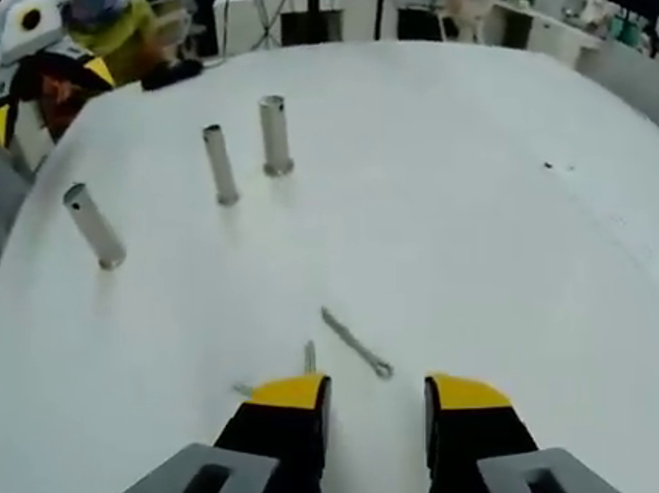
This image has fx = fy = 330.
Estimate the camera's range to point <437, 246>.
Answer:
Seen from the camera, point <437, 246> lies at a depth of 0.212 m.
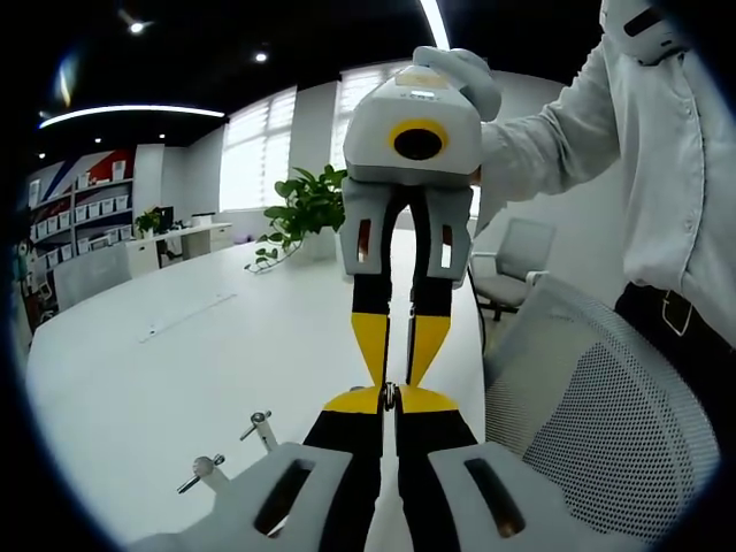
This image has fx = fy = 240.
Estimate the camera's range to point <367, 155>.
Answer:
Seen from the camera, point <367, 155> lies at a depth of 0.112 m.
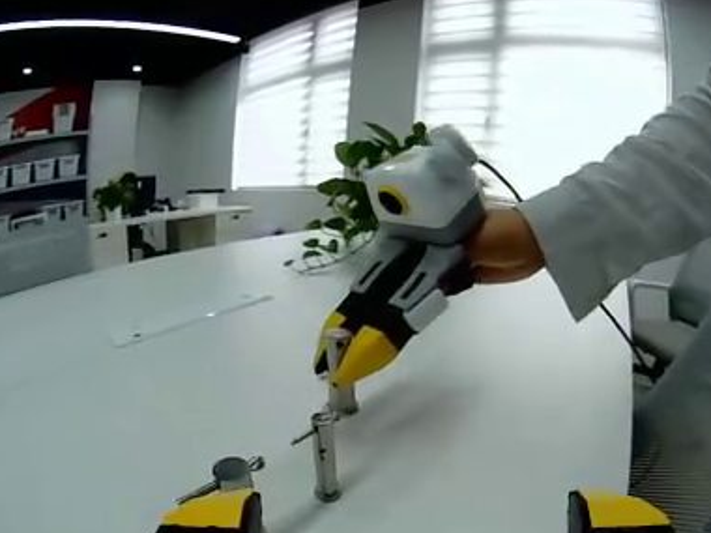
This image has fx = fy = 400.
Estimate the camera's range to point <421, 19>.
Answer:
Seen from the camera, point <421, 19> lies at a depth of 2.570 m.
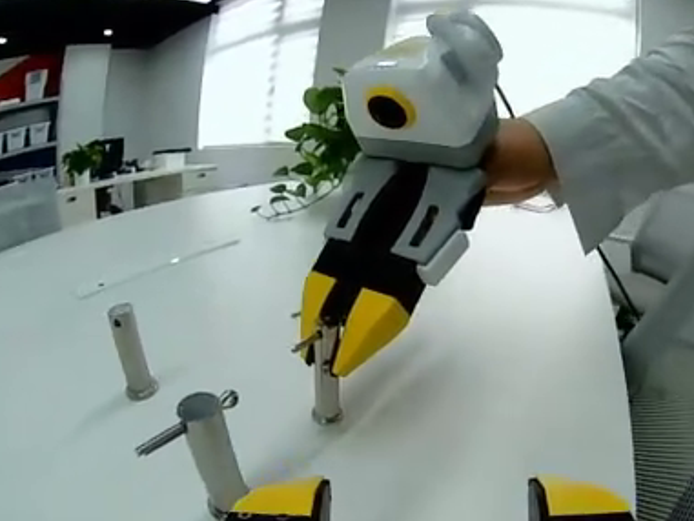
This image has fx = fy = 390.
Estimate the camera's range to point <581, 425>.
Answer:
Seen from the camera, point <581, 425> lies at a depth of 0.201 m.
